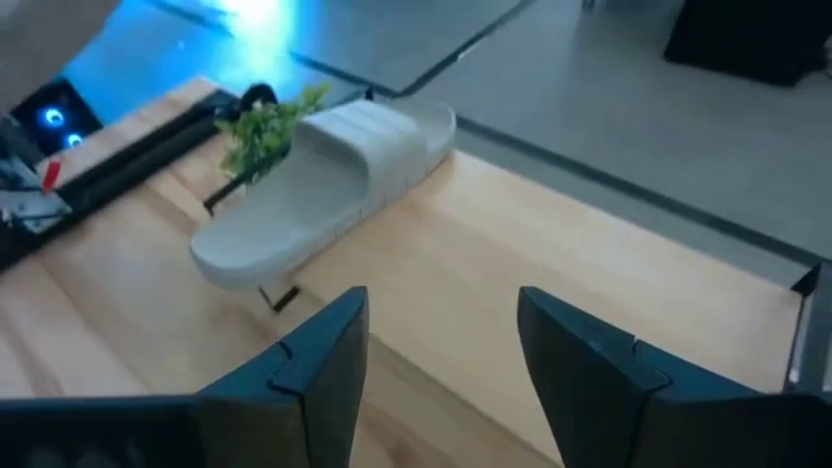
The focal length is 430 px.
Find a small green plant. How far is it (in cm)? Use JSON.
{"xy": [267, 124], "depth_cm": 47.2}
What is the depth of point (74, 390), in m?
0.43
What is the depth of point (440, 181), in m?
0.39
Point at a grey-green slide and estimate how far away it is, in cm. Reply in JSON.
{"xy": [325, 176], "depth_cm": 36.1}
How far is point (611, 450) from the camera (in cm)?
6.9
